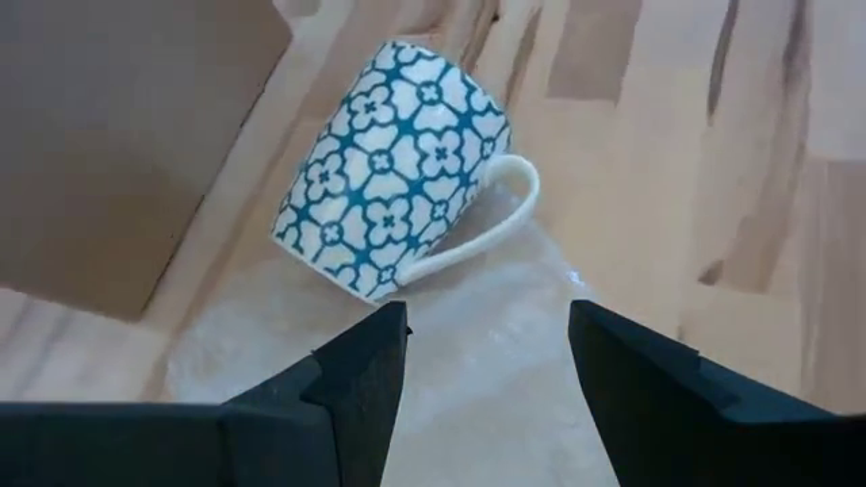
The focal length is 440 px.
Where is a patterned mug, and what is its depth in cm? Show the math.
Pixel: (407, 154)
Edges: (347, 290), (482, 89)
Apparent span = sqrt((482 - 347)**2 + (290 - 89)**2) = 242 px
Real span ~ 10.6 cm
Depth = focal length * real span / apparent span = 440 * 10.6 / 242 = 19.3 cm
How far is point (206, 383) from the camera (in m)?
0.248
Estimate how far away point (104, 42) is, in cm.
23.3
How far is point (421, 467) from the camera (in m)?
0.200
